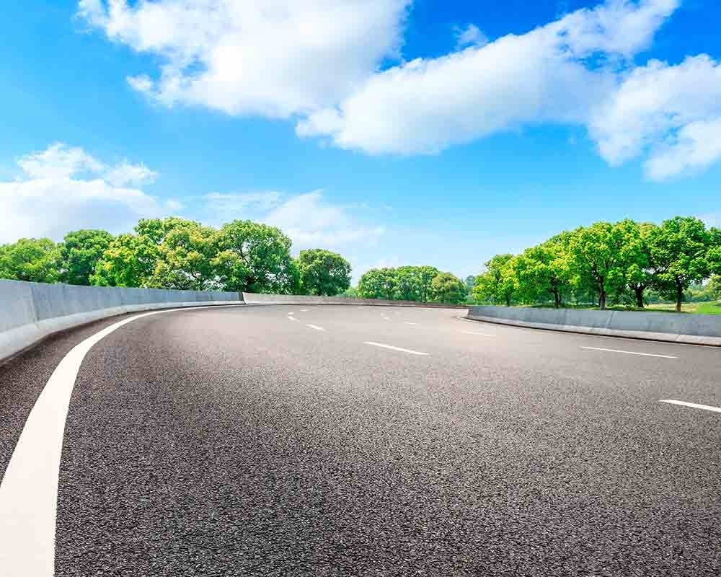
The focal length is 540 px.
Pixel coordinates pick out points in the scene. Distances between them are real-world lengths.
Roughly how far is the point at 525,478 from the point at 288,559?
1.51 m

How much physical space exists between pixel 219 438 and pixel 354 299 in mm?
67896

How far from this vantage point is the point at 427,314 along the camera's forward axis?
34531mm

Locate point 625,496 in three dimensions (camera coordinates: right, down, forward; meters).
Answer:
(1.35, 1.06, 2.76)

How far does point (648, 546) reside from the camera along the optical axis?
2.21m

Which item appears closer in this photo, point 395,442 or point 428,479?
point 428,479

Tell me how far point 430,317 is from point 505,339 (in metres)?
15.5

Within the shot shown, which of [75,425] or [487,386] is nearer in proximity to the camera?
[75,425]

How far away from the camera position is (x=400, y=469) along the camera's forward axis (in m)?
3.11

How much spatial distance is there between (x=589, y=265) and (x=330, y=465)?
72.0 metres

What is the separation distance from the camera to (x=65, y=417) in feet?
13.8

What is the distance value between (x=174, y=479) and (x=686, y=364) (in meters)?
8.56

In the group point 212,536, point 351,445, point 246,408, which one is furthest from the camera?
point 246,408

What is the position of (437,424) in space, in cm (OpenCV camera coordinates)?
(60, 106, 421)

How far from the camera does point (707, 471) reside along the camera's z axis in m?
3.21

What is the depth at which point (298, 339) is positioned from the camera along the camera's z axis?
1100 cm

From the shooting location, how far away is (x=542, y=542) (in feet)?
7.30

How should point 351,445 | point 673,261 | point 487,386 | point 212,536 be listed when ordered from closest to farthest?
point 212,536, point 351,445, point 487,386, point 673,261

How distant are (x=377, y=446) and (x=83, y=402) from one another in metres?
2.80

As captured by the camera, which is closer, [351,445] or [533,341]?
[351,445]

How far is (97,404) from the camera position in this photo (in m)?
4.66

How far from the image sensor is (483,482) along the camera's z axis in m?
2.92

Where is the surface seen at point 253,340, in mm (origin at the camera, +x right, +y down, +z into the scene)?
(-2076, 1013, 10469)
